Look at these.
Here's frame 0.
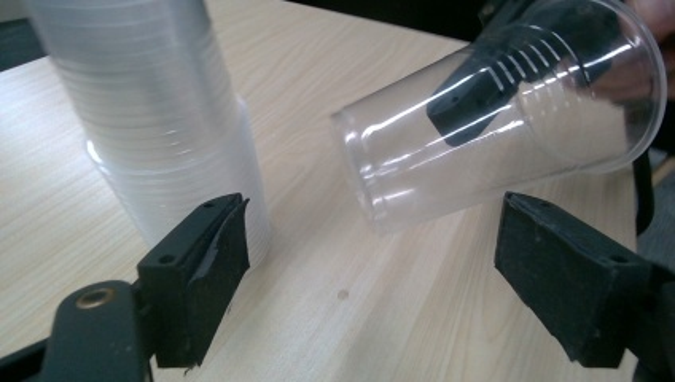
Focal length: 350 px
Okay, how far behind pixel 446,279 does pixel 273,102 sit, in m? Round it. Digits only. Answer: 0.13
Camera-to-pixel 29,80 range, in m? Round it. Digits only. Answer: 0.36
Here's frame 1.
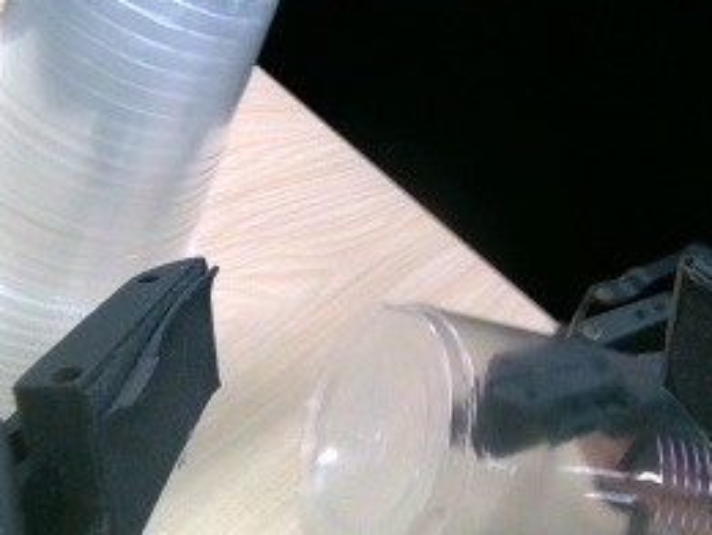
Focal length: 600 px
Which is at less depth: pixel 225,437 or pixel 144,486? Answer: pixel 144,486
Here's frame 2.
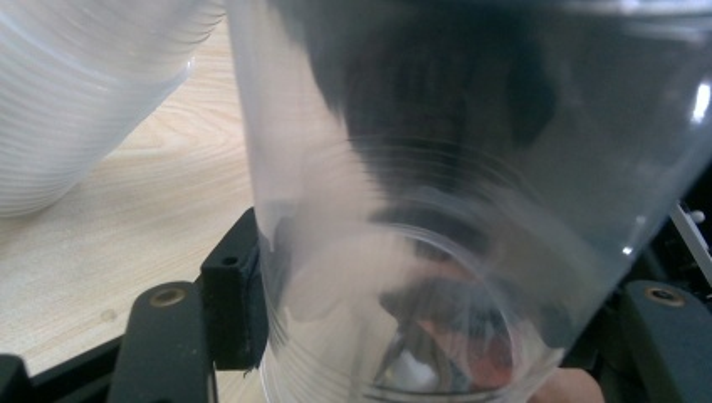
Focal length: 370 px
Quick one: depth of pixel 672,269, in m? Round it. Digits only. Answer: 0.15
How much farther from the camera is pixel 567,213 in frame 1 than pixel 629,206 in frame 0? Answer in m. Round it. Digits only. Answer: 0.71
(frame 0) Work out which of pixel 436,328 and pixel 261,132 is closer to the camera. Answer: pixel 436,328
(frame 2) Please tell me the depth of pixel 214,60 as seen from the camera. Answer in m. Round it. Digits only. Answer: 0.33
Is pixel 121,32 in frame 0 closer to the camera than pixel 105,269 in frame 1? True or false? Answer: true
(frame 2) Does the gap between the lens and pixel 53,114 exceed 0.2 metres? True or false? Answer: false
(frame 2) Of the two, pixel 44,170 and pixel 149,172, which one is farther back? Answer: pixel 149,172
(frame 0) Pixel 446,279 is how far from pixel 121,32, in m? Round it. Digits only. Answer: 0.20
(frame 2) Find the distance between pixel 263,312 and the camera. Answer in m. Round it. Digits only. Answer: 0.08
